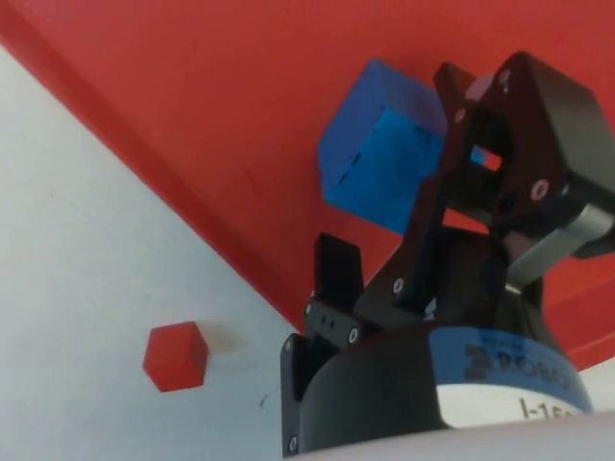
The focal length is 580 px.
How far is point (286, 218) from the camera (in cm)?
31.2
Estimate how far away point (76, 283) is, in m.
0.341
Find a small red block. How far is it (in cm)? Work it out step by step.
Pixel: (176, 354)
Opposite edges: (143, 363), (208, 351)
Apparent span = √((208 - 143)² + (363 - 351)²) = 66 px
Physical span ≈ 4.1 cm
Depth = focal length · physical span / apparent span = 580 · 4.1 / 66 = 36.0 cm
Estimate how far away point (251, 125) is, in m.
0.276
